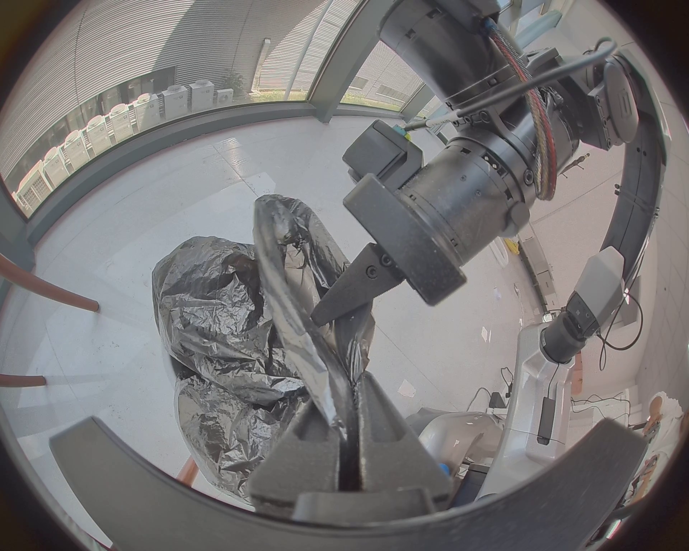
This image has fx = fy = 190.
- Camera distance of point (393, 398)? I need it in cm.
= 53.1
